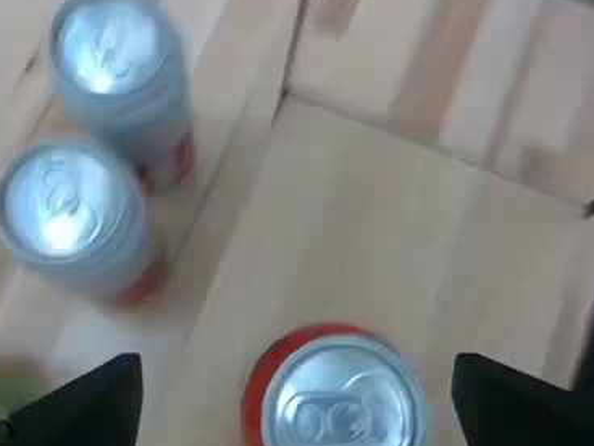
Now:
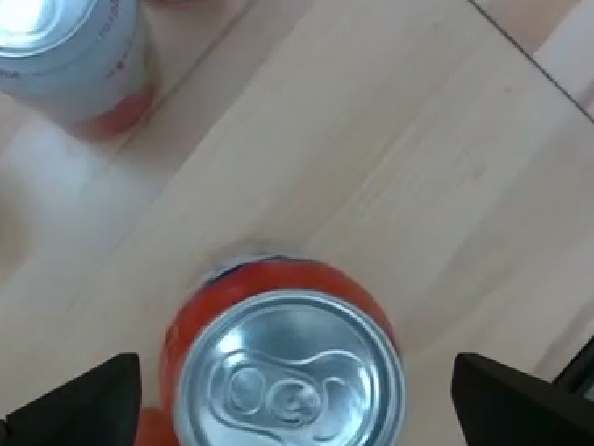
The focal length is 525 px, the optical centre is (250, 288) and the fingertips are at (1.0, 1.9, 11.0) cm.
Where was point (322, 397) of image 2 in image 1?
[365, 410]
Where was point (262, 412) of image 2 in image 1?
[327, 433]
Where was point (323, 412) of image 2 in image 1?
[370, 421]
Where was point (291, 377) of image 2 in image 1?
[338, 402]
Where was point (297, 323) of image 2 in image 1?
[330, 363]
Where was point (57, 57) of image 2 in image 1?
[100, 253]
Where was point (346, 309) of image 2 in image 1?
[360, 344]
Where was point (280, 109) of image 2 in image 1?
[265, 239]
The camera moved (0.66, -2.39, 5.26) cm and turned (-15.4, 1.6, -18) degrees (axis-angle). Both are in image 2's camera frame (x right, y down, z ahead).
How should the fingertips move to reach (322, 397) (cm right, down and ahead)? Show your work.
Same point in image 1: (365, 410)
Lens distortion: small
Without the rotation = (365, 410) rotated by (15.4, -1.6, 18) degrees = (326, 295)
Parallax in y = 295 - 397 = -102 px
Pixels from centre = 295 - 288 = 7 px
Depth = (focal length × move down - pixels from centre × move ahead) / parallax = (525 × (-2.39) - 7 × 5.26) / (-102) = (-1254.75 - 36.82) / (-102) = -1291.57 / (-102) = 12.7 cm
Right of the camera = (x - centre x) × depth / focal length = (322 - 250) × 12.7 / 525 = 1.7 cm
Down from the camera = (y - centre y) × depth / focal length = (397 - 288) × 12.7 / 525 = 2.6 cm
Offset = (right, down, depth) - fingertips = (1.7, 2.6, 12.7) - (1.0, 1.9, 11.0) = (0.7, 0.7, 1.7) cm
Would the fingertips close on that exact spot? maybe
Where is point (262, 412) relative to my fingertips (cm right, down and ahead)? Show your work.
Same point in image 1: (327, 433)
Lens distortion: small
Without the rotation = (327, 433) rotated by (15.4, -1.6, 18) degrees = (284, 304)
Parallax in y = 304 - 412 = -108 px
Pixels from centre = 304 - 288 = 16 px
Depth = (focal length × move down - pixels from centre × move ahead) / parallax = (525 × (-2.39) - 16 × 5.26) / (-108) = (-1254.75 - 84.16) / (-108) = -1338.91 / (-108) = 12.4 cm
Right of the camera = (x - centre x) × depth / focal length = (262 - 250) × 12.4 / 525 = 0.3 cm
Down from the camera = (y - centre y) × depth / focal length = (412 - 288) × 12.4 / 525 = 2.9 cm
Offset = (right, down, depth) - fingertips = (0.3, 2.9, 12.4) - (1.0, 1.9, 11.0) = (-0.7, 1.0, 1.4) cm
Would the fingertips close on that exact spot? maybe
